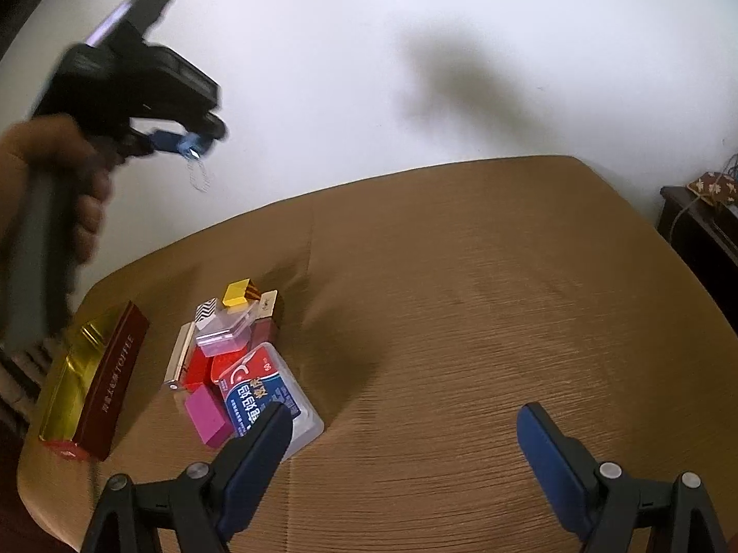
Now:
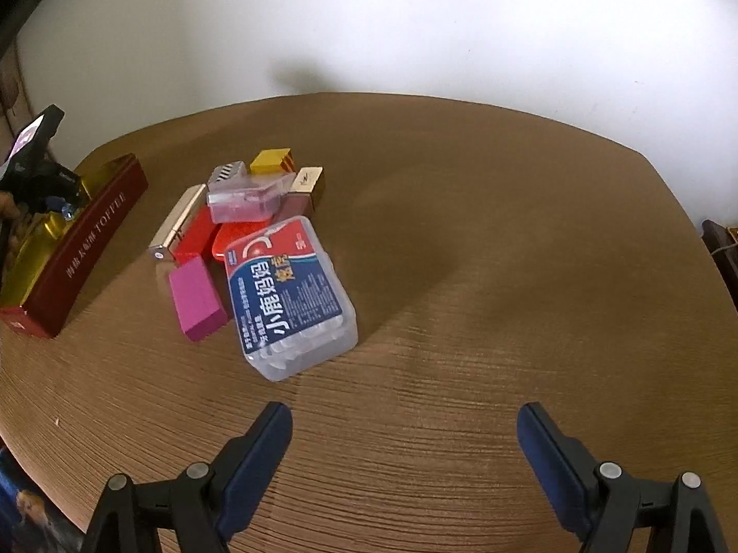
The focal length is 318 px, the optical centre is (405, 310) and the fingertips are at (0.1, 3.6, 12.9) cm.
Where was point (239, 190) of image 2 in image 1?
[218, 327]
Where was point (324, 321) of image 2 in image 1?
[295, 417]
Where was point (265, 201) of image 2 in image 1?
[238, 335]
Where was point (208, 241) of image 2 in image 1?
[206, 371]
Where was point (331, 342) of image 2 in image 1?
[306, 432]
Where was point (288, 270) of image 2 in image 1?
[262, 389]
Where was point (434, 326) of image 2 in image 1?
[381, 403]
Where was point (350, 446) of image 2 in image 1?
[333, 502]
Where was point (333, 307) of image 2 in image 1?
[295, 410]
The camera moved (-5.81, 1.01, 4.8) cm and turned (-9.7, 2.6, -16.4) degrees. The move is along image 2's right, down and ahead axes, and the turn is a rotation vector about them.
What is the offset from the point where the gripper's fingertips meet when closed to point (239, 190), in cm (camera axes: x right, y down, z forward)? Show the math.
Same point in image 1: (218, 327)
Lens distortion: too large to triangulate
Depth ~ 20.8 cm
Right of the camera ~ -12.8 cm
Down from the camera ~ -9.3 cm
Offset = (right, down, depth) - fingertips = (-12.8, -9.3, 20.8) - (0.1, 3.6, 12.9) = (-12.9, -12.9, 7.9) cm
Is that point where the fingertips would close? no
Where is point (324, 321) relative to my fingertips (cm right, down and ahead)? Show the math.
Same point in image 1: (295, 417)
Lens distortion: too large to triangulate
Depth ~ 16.5 cm
Right of the camera = (x - centre x) * depth / focal length = (324 - 405) * 16.5 / 318 = -4.2 cm
Down from the camera = (y - centre y) * depth / focal length = (321 - 310) * 16.5 / 318 = 0.6 cm
Offset = (right, down, depth) - fingertips = (-4.2, 0.6, 16.5) - (0.1, 3.6, 12.9) = (-4.3, -3.0, 3.6) cm
Is that point where the fingertips would close? no
